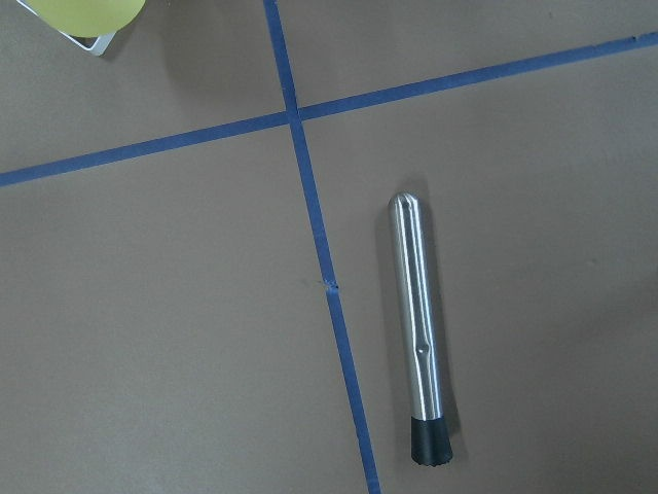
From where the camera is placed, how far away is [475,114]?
1.204ft

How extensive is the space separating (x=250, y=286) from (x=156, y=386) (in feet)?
0.368

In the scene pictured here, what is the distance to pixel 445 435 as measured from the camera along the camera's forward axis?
1.243 feet

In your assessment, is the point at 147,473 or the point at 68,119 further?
the point at 147,473

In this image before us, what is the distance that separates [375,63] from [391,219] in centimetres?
11.9

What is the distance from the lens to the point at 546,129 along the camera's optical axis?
0.368 m

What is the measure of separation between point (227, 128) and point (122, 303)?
0.161 m

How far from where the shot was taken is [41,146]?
1.207 ft

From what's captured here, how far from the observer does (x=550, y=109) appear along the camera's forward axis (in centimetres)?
36.7

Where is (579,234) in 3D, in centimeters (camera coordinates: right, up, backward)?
(19.6, 1.2, -37.6)

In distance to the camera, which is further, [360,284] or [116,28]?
[360,284]

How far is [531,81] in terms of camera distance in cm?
36.5

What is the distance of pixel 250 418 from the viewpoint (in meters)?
0.390

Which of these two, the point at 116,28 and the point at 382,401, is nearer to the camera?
the point at 116,28

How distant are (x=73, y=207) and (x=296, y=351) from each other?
0.682 ft

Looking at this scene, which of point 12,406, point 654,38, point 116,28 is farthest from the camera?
point 12,406

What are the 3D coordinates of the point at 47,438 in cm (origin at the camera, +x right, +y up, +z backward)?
(-23.1, -15.5, -39.1)

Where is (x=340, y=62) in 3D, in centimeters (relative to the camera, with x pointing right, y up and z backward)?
(0.9, 14.2, -36.3)

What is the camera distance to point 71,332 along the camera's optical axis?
1.254 ft

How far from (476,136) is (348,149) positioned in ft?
0.326

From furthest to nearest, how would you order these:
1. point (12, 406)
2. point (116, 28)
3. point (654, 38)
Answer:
1. point (12, 406)
2. point (654, 38)
3. point (116, 28)

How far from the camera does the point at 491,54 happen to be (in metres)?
0.362

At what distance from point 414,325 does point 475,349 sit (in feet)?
0.187
